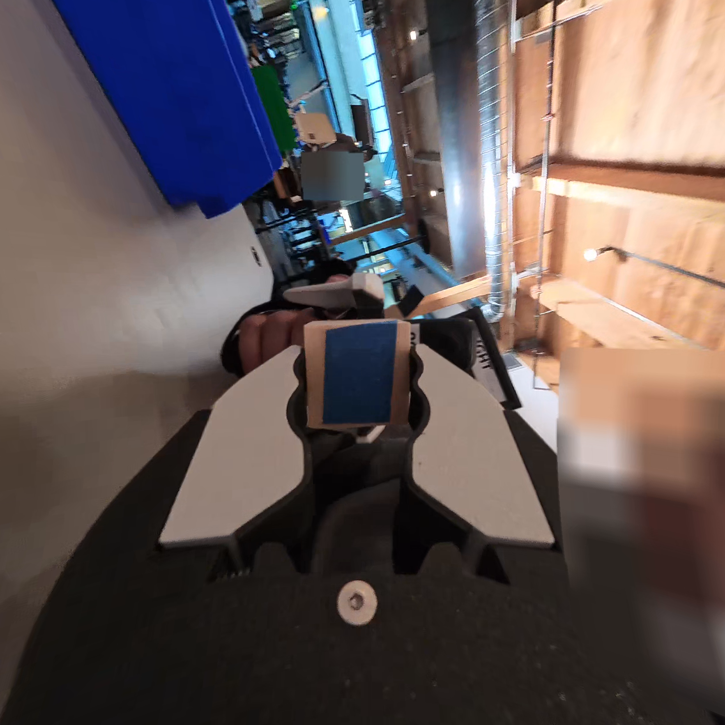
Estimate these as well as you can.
Can you see whether the surface at <418, 614> or the surface at <459, 226> is farther from the camera? Answer in a sentence. That would be the surface at <459, 226>.
Say the depth of the surface at <541, 683>. Answer in a sentence. It's about 0.04 meters away.
Camera-to-surface at <13, 95> range? Answer in a sentence. It's roughly 0.17 meters from the lens.
Is it more than 8.9 meters from the camera to the surface at <534, 280>? True or false? false
Tell me the distance from the camera to the surface at <544, 181>. Tell me briefly. Depth: 3.24 meters.
At what distance from the camera does the surface at <300, 18> appear? Tell me briefly. Looks like 4.89 meters.
